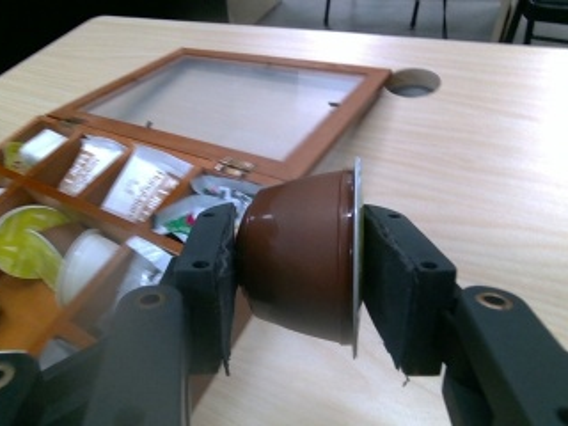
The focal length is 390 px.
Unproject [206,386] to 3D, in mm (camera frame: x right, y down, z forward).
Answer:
(-42, 94, 207)

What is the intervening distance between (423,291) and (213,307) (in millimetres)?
39

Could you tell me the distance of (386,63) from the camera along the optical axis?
15.66 inches

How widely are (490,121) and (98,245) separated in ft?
1.00

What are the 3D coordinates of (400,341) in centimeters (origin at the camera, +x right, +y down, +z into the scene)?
(2.3, 2.6, 7.8)

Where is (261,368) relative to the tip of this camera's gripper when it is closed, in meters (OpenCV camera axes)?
(-0.015, 0.079, 0.099)

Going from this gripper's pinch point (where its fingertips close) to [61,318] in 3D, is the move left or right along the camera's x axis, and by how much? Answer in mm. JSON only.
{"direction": "left", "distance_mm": 116}

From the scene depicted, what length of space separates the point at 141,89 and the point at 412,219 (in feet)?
1.00

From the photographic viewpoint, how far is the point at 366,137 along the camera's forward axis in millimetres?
323

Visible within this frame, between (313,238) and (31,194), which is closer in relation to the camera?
(313,238)

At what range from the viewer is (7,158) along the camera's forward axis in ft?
1.03

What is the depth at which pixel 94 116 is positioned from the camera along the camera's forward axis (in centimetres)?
33.1

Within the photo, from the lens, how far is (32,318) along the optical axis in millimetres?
251

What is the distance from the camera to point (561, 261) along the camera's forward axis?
0.23 meters

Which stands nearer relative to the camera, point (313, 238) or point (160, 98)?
point (313, 238)

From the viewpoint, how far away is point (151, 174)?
0.867 feet

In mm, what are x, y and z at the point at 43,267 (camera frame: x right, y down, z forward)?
(-157, 35, 243)

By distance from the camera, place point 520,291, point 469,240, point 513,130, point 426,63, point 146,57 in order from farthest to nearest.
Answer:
point 146,57 > point 426,63 > point 513,130 > point 469,240 > point 520,291

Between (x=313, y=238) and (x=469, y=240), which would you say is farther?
(x=469, y=240)

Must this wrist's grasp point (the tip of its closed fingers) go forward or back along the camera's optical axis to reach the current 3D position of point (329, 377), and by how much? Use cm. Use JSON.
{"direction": "forward", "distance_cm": 9.2}

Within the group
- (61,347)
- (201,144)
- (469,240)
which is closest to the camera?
(61,347)

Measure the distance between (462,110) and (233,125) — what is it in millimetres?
196

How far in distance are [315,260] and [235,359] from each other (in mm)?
152

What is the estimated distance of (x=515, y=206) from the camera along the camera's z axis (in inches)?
10.13

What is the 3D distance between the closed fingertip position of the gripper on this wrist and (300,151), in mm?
155

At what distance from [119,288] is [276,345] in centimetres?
9.4

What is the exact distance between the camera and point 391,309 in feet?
0.27
